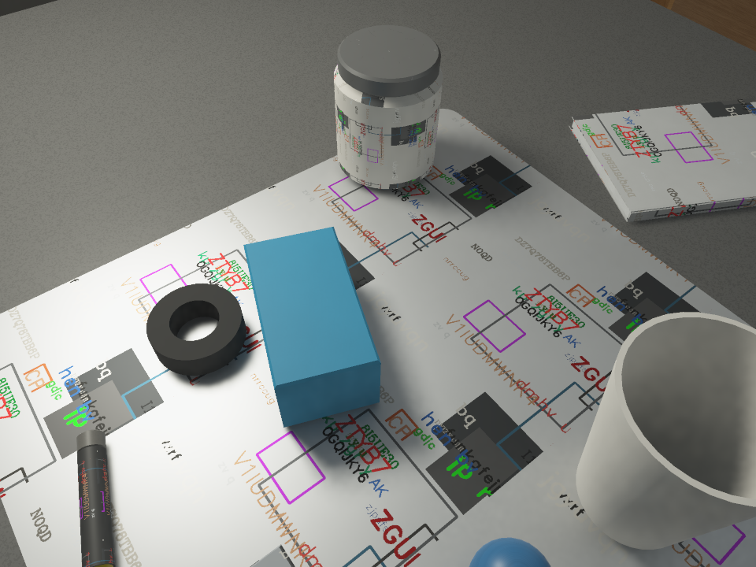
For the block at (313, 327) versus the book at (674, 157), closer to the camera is the block.
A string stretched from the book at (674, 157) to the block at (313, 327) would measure 14 inches.
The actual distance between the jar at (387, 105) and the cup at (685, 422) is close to 11 inches.
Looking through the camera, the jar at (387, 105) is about 17 inches away.
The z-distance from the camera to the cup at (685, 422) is 13 inches.
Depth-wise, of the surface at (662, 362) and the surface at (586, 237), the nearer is the surface at (662, 362).
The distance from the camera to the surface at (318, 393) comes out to 14 inches.
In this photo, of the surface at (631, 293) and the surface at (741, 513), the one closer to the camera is the surface at (741, 513).
